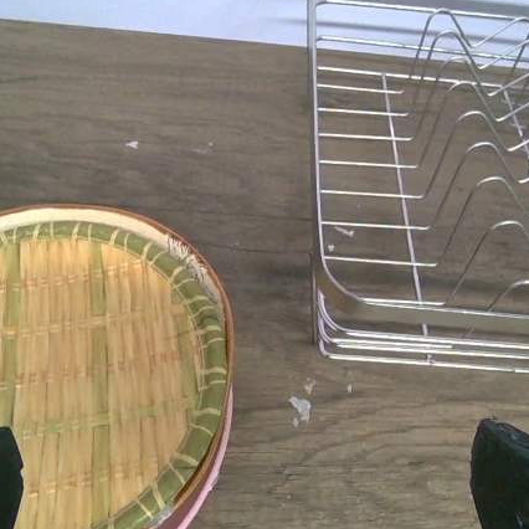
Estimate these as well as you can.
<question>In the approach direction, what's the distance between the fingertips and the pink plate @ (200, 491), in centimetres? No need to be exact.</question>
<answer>Roughly 9 cm.</answer>
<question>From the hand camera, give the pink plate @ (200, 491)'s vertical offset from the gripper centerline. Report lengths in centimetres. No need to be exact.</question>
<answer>12 cm down.</answer>
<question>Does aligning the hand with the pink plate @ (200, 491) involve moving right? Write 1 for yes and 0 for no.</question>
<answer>0</answer>
